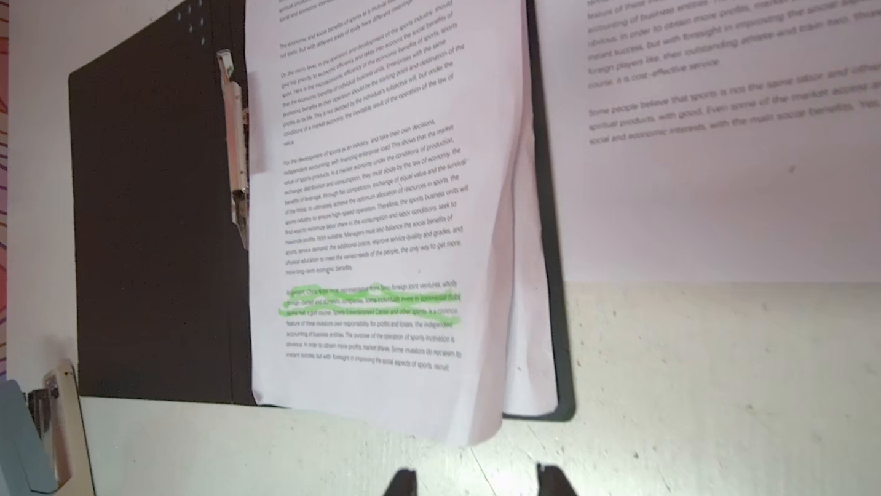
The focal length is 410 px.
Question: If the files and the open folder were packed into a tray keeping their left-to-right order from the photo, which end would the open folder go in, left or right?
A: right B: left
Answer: B

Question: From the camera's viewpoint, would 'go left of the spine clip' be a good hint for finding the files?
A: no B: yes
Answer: A

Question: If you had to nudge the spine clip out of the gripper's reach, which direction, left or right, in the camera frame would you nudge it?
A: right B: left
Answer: B

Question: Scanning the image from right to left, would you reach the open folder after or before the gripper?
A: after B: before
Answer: A

